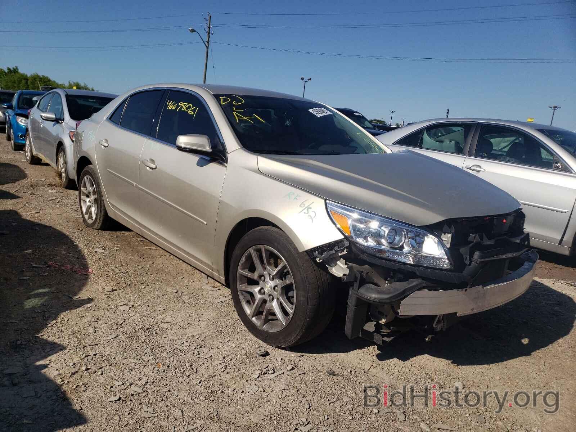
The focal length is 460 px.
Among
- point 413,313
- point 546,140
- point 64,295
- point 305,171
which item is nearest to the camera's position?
point 413,313

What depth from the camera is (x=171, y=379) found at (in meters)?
2.76

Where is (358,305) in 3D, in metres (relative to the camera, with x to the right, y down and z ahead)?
(0.41, 0.51, 2.67)

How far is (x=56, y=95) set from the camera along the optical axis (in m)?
8.19

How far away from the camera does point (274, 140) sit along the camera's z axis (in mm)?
3691

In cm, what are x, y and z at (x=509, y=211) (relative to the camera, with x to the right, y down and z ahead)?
(151, -3, 316)

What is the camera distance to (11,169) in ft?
29.4

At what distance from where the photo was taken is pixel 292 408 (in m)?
2.59

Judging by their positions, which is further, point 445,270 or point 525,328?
point 525,328

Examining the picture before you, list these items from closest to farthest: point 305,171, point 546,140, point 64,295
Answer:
1. point 305,171
2. point 64,295
3. point 546,140

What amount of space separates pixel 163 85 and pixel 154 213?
134 centimetres

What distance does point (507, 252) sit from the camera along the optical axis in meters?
3.00

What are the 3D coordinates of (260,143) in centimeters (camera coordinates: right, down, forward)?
(-21, -56, 359)

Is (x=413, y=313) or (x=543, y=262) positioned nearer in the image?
(x=413, y=313)

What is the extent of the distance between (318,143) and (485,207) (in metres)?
1.47

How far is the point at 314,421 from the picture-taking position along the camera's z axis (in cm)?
250

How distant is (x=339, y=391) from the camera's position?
2.77 meters

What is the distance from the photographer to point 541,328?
12.4 ft

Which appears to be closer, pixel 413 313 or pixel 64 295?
pixel 413 313

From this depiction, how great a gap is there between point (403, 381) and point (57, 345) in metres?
2.23

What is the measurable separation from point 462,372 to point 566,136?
414cm

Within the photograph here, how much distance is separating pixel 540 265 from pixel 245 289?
399cm

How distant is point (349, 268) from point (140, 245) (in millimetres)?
3176
